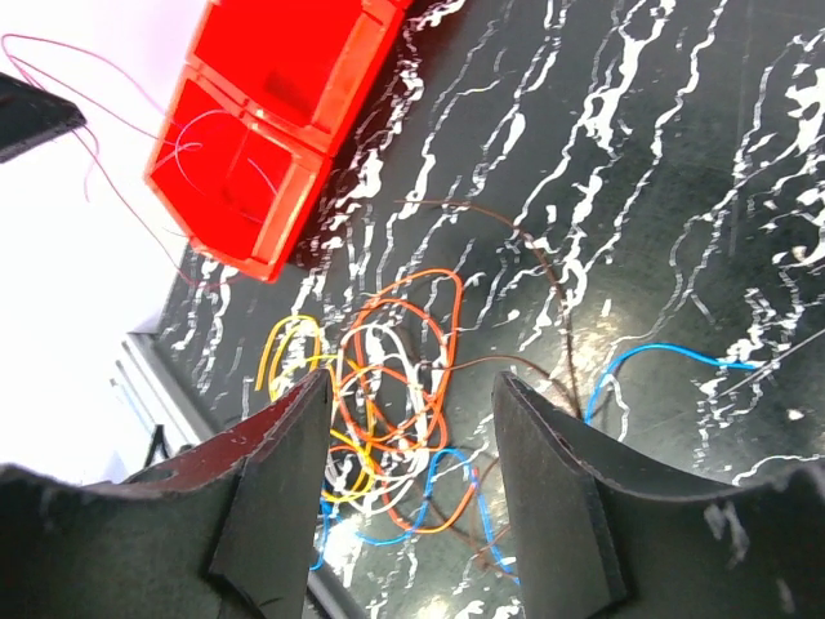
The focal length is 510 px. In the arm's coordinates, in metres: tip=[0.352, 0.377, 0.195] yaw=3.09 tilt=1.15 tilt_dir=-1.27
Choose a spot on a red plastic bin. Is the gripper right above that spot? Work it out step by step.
Red plastic bin: at (241, 183)
Going straight down, the gripper lands at: (604, 385)
Gap right in the image ≈ -0.352 m
Gap up in the image ≈ 0.212 m
Image right, in the arm's axes = (cos(yaw), sin(yaw)) = (cos(3.09), sin(3.09)) = (-0.999, 0.052)
Image up, in the arm's axes = (-sin(yaw), cos(yaw)) = (-0.052, -0.999)
Move = gap right × image right + gap up × image up = -0.352 × (-0.999, 0.052) + 0.212 × (-0.052, -0.999) = (0.341, -0.230) m
Goal = tip + move = (0.352, 0.377) + (0.341, -0.230) = (0.693, 0.147) m
Distance to move = √(0.341² + (-0.230)²) = 0.411 m
Lined up (within 0.02 m)? 0.411 ≥ 0.02, so no
